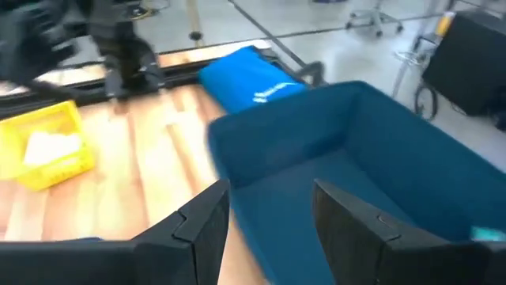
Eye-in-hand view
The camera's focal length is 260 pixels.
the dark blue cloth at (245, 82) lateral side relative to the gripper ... Left.
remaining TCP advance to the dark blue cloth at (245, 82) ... 44.4 cm.
